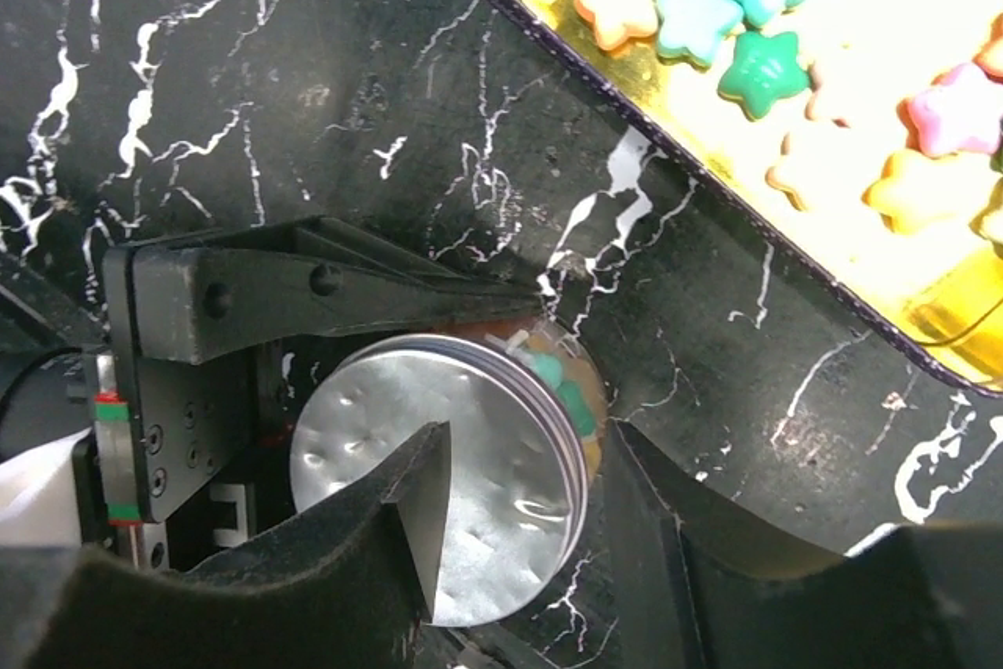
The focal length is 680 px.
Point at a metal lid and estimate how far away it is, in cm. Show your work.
Position in the image: (423, 379)
Edge pixels: (334, 373), (562, 565)
Apparent size = √((562 − 334)² + (565 − 373)²) = 298 px
Actual size ≈ 7.9 cm
Distance from the camera = focal length × actual size ÷ apparent size = 680 × 7.9 ÷ 298 = 18.0 cm
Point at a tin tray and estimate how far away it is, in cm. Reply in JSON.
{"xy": [988, 318], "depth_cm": 19.4}
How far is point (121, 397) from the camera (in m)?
0.139
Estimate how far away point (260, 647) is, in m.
0.049
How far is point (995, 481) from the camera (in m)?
0.212
